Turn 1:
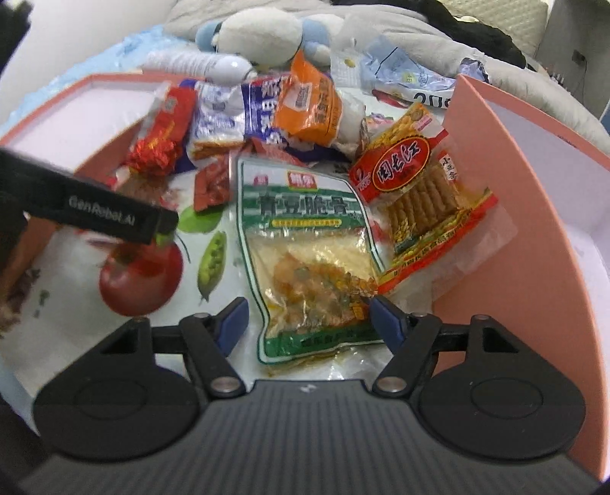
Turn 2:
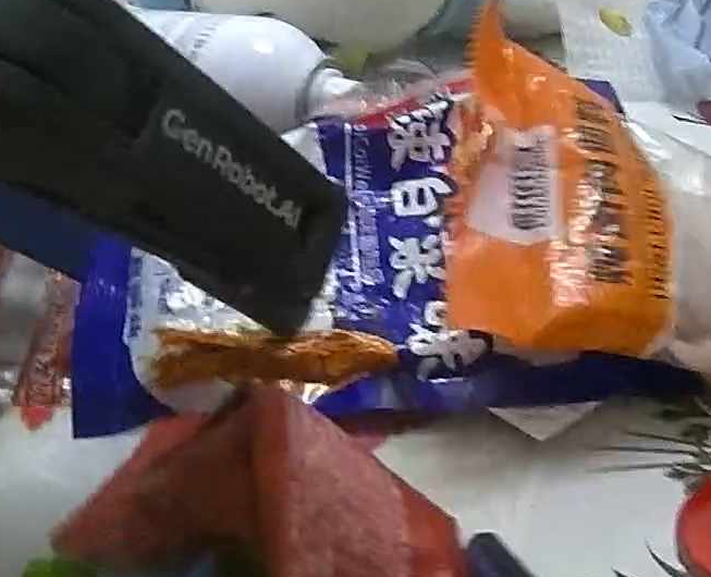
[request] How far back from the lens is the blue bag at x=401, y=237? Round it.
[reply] About 23 centimetres.
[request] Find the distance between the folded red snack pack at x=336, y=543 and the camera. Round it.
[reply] About 13 centimetres.
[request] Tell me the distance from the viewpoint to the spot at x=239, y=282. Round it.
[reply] About 14 centimetres.
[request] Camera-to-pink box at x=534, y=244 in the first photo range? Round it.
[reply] About 9 centimetres.
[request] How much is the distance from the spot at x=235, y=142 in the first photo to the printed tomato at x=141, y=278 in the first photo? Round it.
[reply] About 15 centimetres.
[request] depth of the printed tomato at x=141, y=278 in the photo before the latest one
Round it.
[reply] About 17 centimetres.
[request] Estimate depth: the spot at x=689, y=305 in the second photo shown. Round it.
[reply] About 19 centimetres.
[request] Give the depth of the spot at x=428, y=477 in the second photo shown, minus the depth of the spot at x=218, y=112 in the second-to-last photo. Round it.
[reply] -5 centimetres.
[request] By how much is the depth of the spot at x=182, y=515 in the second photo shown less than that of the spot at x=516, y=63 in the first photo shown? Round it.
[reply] 38 centimetres.
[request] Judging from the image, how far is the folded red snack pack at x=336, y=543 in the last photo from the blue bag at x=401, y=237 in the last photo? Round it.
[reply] About 11 centimetres.
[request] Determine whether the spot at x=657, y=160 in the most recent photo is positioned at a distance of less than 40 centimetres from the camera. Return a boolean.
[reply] True
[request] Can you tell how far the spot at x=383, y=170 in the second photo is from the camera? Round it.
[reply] About 24 centimetres.
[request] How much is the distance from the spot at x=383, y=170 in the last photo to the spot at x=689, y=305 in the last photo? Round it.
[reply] About 10 centimetres.
